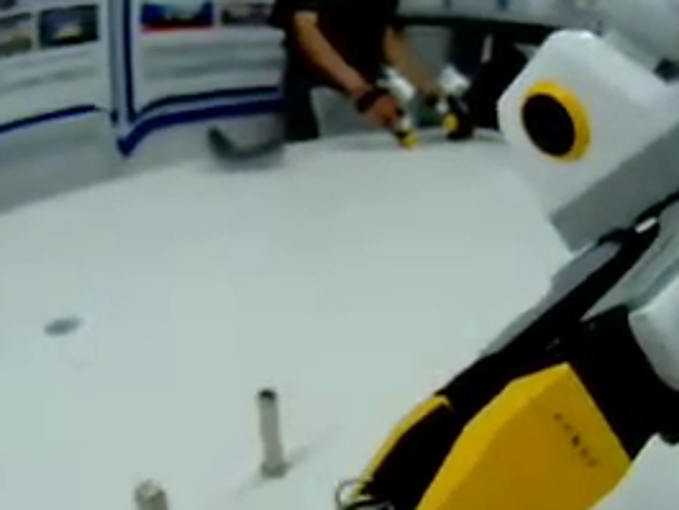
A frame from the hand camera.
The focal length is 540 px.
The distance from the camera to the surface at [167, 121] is 233cm.
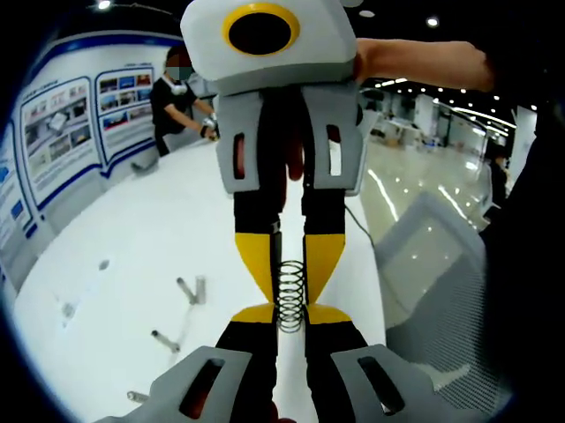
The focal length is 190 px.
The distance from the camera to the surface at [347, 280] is 29cm.
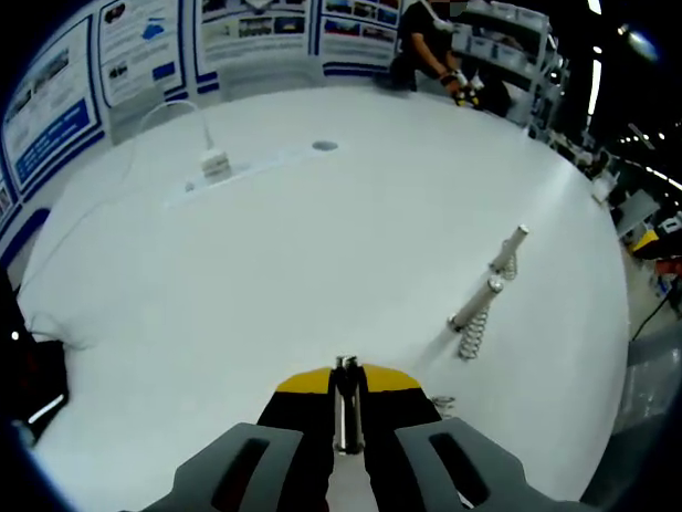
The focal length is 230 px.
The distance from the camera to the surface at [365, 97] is 67cm.
